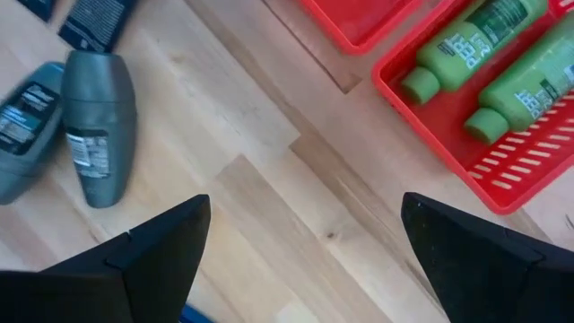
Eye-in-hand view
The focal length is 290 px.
Prompt: Give me the range from the camera to point (483, 305). (Unit: meters)
Response: About 0.071 m

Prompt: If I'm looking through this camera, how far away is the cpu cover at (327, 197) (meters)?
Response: Cpu cover not visible

Prompt: Estimate how far from the lens point (145, 218) is. (Unit: meters)
Response: About 0.237 m

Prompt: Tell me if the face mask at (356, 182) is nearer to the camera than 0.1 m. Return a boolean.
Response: Can't see any face mask

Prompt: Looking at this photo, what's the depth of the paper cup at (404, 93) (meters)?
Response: Can't see any paper cup

